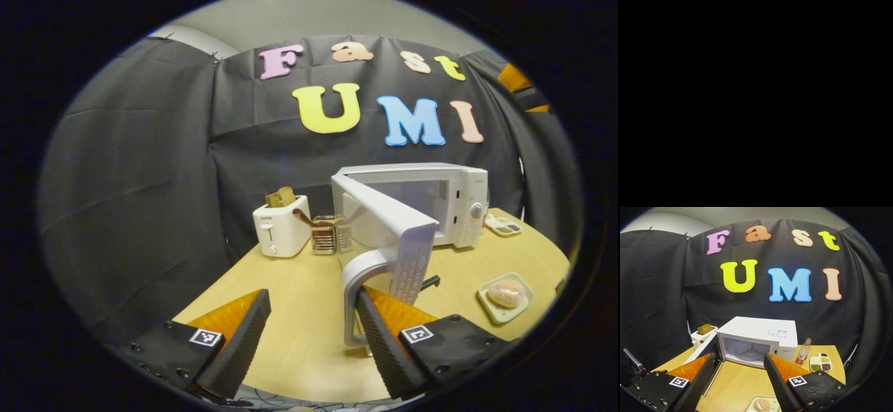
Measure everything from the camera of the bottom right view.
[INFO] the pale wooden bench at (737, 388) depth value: 363 millimetres
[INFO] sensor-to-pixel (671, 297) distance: 766 millimetres
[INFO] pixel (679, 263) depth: 768 millimetres
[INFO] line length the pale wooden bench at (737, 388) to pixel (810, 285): 902 millimetres
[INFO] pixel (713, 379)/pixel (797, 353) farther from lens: pixel (797, 353)
